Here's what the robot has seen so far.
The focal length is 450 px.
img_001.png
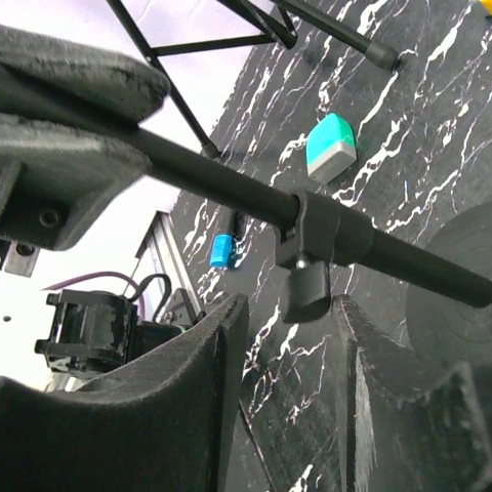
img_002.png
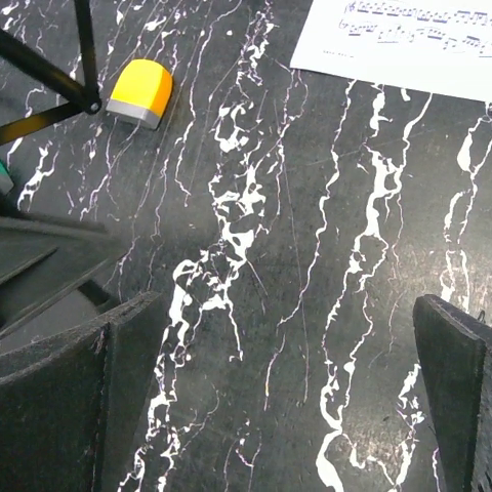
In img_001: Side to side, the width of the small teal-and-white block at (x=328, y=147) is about 5.2 centimeters.
